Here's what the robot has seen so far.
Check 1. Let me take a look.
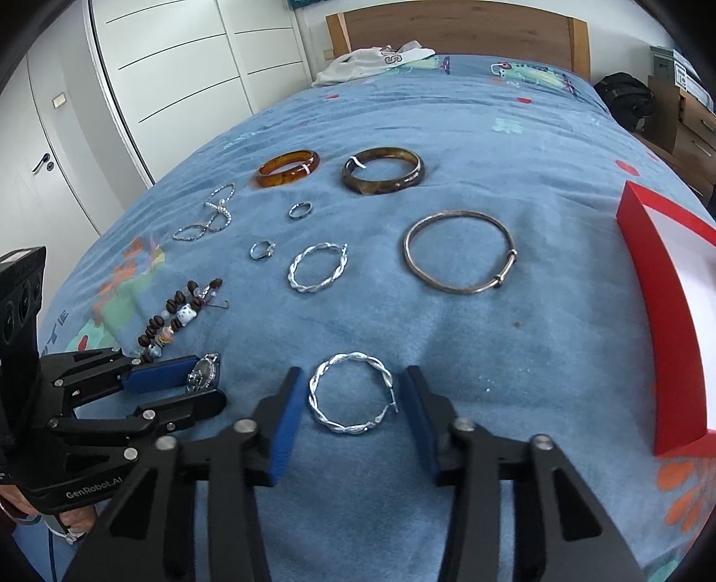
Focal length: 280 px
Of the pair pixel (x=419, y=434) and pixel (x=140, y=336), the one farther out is pixel (x=140, y=336).
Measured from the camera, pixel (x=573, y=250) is 13.0 centimeters away.
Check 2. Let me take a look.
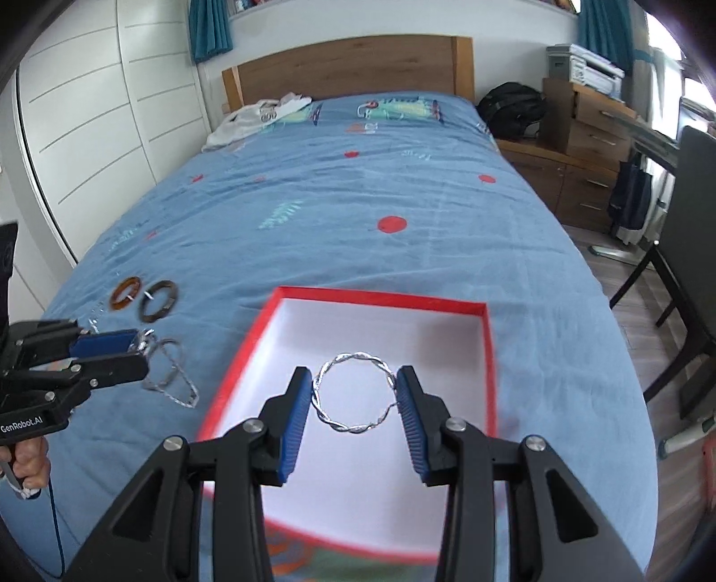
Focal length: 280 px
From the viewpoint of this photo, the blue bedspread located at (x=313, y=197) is 49.3 centimeters away.
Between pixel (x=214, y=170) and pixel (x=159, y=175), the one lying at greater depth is pixel (x=159, y=175).
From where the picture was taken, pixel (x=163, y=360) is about 26.1 centimeters away.
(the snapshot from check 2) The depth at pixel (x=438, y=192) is 46.3 centimeters.
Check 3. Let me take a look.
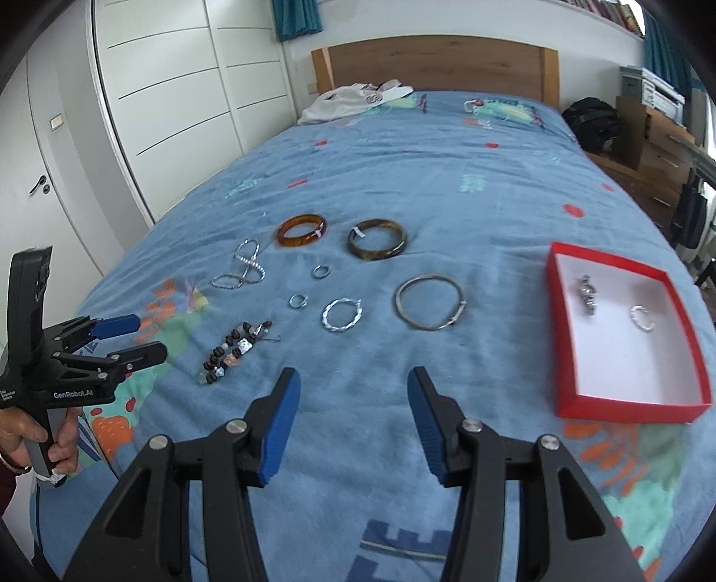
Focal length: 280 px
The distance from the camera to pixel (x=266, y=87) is 133.3 centimeters.
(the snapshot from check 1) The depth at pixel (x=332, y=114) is 42.9 centimeters.
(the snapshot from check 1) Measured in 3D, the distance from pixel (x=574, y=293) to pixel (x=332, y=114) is 49.5 centimeters.
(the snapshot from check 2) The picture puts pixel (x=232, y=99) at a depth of 134.7 centimeters.
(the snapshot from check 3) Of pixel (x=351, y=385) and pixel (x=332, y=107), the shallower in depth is pixel (x=351, y=385).
